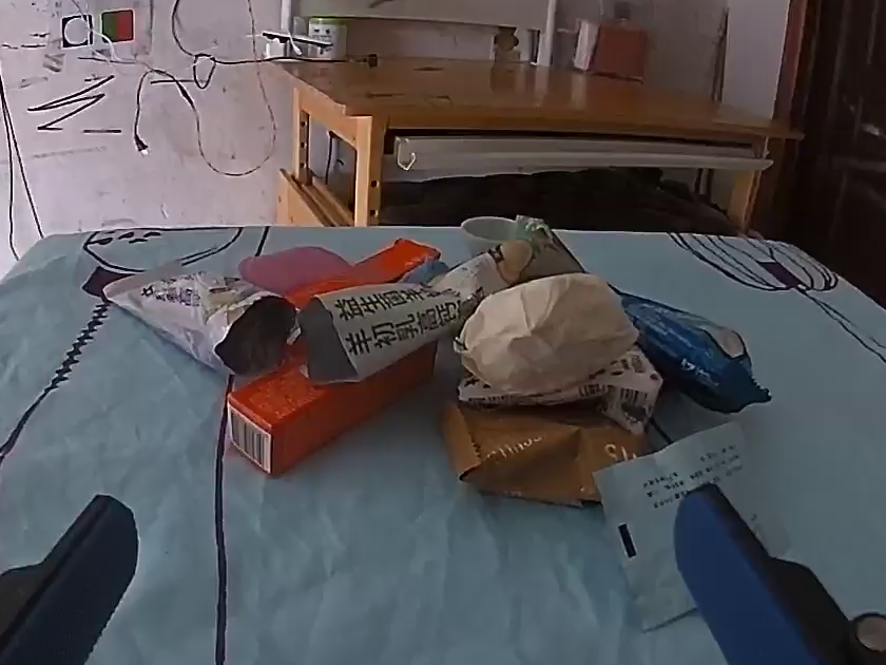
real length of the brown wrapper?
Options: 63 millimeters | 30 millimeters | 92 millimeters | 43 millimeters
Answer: 63 millimeters
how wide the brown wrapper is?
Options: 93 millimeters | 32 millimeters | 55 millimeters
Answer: 32 millimeters
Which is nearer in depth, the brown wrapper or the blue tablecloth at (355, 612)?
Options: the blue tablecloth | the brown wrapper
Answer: the blue tablecloth
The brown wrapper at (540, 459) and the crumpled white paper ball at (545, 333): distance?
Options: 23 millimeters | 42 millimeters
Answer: 42 millimeters
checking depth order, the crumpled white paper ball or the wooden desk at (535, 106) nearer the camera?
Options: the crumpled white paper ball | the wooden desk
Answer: the crumpled white paper ball
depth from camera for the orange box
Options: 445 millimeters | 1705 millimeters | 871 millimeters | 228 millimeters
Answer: 228 millimeters
